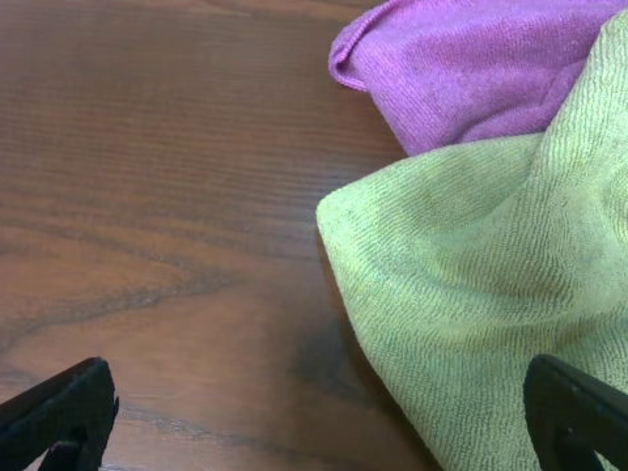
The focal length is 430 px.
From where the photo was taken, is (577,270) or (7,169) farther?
(7,169)

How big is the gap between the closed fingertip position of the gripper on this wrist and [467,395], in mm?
90

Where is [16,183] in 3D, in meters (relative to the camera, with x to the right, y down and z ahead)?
(-0.151, -0.026, 0.212)

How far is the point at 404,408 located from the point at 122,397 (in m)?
0.111

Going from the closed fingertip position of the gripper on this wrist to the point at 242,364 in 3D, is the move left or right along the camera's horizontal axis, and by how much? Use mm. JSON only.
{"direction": "left", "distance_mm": 29}

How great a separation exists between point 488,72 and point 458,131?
3.7 centimetres

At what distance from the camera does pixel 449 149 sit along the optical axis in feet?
0.633

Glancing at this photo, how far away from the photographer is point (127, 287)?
189mm

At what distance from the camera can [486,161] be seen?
191 millimetres

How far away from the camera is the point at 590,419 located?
7.4cm

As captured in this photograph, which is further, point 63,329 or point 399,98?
point 399,98

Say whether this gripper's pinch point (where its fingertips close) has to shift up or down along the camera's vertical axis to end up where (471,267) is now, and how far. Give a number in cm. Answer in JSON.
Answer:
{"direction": "up", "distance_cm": 2.1}

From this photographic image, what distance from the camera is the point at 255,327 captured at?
0.182m

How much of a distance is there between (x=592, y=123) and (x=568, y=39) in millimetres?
63

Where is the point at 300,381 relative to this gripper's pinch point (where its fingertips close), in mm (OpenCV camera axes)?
(-5, 25, 77)

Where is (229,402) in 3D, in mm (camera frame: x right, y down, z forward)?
(-34, 66, 168)

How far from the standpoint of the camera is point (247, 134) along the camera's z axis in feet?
0.749

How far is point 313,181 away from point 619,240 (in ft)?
0.454

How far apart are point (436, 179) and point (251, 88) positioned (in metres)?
0.121

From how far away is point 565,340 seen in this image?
0.550 feet

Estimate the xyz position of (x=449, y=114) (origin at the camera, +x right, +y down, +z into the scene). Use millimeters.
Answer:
(66, -59, 208)

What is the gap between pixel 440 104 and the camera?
8.23 inches

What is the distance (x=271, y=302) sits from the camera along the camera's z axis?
18.7cm

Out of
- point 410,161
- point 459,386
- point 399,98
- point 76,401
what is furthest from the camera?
point 399,98

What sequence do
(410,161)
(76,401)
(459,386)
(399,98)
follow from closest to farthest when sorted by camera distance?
(76,401) < (459,386) < (410,161) < (399,98)

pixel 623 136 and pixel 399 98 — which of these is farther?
pixel 399 98

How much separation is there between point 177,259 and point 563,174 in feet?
0.558
